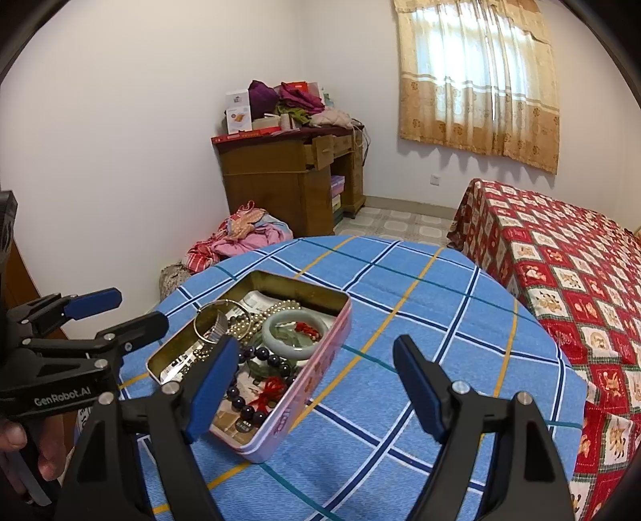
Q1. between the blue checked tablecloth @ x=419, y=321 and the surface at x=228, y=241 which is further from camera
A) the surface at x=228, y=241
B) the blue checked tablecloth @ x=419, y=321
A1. A)

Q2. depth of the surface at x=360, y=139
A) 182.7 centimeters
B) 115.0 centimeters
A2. A)

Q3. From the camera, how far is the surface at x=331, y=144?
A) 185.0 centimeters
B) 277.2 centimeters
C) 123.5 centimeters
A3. C)

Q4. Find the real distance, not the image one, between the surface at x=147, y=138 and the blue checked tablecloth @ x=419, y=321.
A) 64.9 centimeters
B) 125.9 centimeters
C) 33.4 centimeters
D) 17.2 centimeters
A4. B)

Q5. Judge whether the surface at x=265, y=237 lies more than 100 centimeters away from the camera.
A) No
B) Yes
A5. B)

